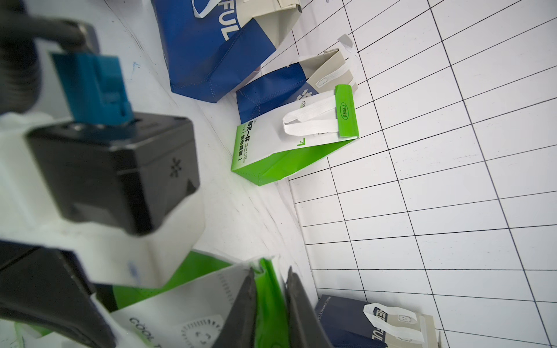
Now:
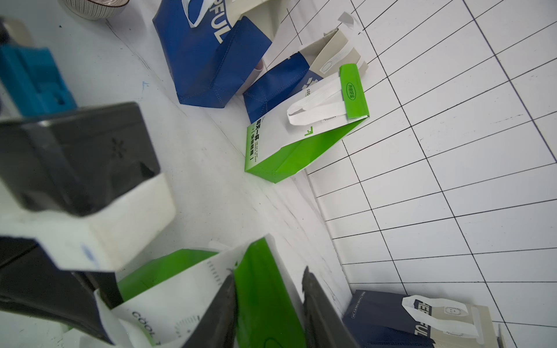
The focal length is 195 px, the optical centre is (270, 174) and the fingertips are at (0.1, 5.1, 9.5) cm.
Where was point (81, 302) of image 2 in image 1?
[77, 307]
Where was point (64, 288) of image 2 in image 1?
[62, 292]
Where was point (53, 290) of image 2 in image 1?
[49, 294]
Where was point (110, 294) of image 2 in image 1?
[104, 299]
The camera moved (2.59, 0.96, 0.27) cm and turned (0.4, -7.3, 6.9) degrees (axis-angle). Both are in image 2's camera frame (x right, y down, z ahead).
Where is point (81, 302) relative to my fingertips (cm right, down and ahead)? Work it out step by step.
Match in image 1: (77, 307)
Lens distortion: small
Without the rotation = (77, 307) rotated by (-0.4, 7.3, -6.9) degrees = (135, 314)
Parallax in x = 135 - 81 = 54 px
Pixels from centre = 135 - 270 = -135 px
Depth = (focal length · move right - pixels from centre · move ahead) / parallax = (195 · 2.59 - (-135) · 0.27) / 54 = (505.05 - (-36.45)) / 54 = 541.5 / 54 = 10.0 cm
Right of the camera ≈ -9.8 cm
Down from the camera ≈ 6.2 cm
From the fingertips = (right, down, depth) - fingertips = (-9.8, 6.2, 10.0) - (0.1, 5.1, 9.5) = (-9.9, 1.1, 0.5) cm
Between the fingers? no
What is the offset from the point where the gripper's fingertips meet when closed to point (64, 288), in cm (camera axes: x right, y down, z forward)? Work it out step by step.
Match in image 1: (62, 292)
Lens distortion: small
Without the rotation = (62, 292) rotated by (-0.4, 7.3, -6.9) degrees = (122, 301)
Parallax in x = 122 - 64 = 58 px
Pixels from centre = 122 - 270 = -148 px
Depth = (focal length · move right - pixels from centre · move ahead) / parallax = (195 · 2.59 - (-148) · 0.27) / 58 = (505.05 - (-39.96)) / 58 = 545.01 / 58 = 9.4 cm
Right of the camera ≈ -10.0 cm
Down from the camera ≈ 5.2 cm
From the fingertips = (right, down, depth) - fingertips = (-10.0, 5.2, 9.4) - (0.1, 5.1, 9.5) = (-10.1, 0.1, -0.1) cm
Between the fingers? no
